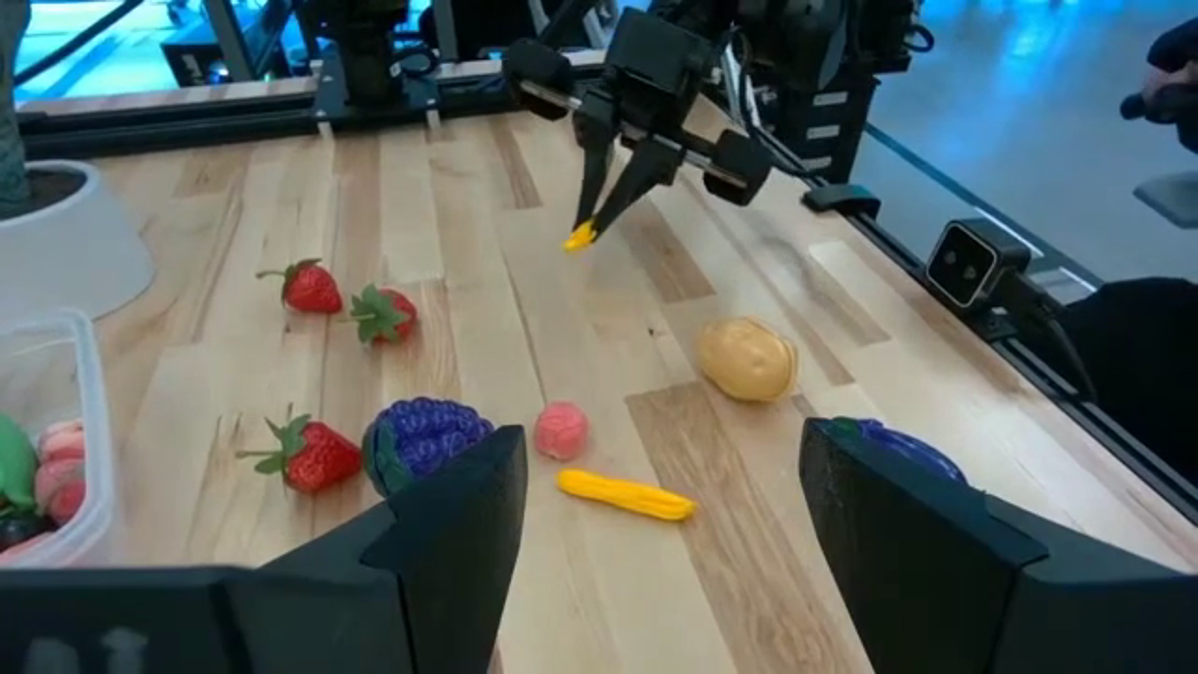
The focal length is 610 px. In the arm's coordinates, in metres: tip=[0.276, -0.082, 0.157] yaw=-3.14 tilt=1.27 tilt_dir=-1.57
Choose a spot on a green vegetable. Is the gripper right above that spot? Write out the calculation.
Green vegetable: pixel (19, 455)
Spot straight below the gripper: below the image
Gap right in the image ≈ -0.277 m
Gap up in the image ≈ 0.111 m
Image right, in the arm's axes = (cos(yaw), sin(yaw)) = (cos(-3.14), sin(-3.14)) = (-1.000, -0.002)
Image up, in the arm's axes = (-sin(yaw), cos(yaw)) = (0.002, -1.000)
Move = gap right × image right + gap up × image up = -0.277 × (-1.000, -0.002) + 0.111 × (0.002, -1.000) = (0.277, -0.110) m
New position = tip + move = (0.276, -0.082) + (0.277, -0.110) = (0.553, -0.192) m
Length of the move = √(0.277² + (-0.110)²) = 0.298 m
Lined up (within 0.02 m)? 0.298 ≥ 0.02, so no
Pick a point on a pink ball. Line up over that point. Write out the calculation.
Pink ball: pixel (558, 433)
Spot straight below the gripper: below the image
Gap right in the image ≈ -0.033 m
Gap up in the image ≈ 0.138 m
Image right, in the arm's axes = (cos(yaw), sin(yaw)) = (cos(-3.14), sin(-3.14)) = (-1.000, -0.002)
Image up, in the arm's axes = (-sin(yaw), cos(yaw)) = (0.002, -1.000)
Move = gap right × image right + gap up × image up = -0.033 × (-1.000, -0.002) + 0.138 × (0.002, -1.000) = (0.033, -0.138) m
New position = tip + move = (0.276, -0.082) + (0.033, -0.138) = (0.309, -0.220) m
Length of the move = √(0.033² + (-0.138)²) = 0.142 m
Lined up already (within 0.02 m)? 0.142 ≥ 0.02, so no
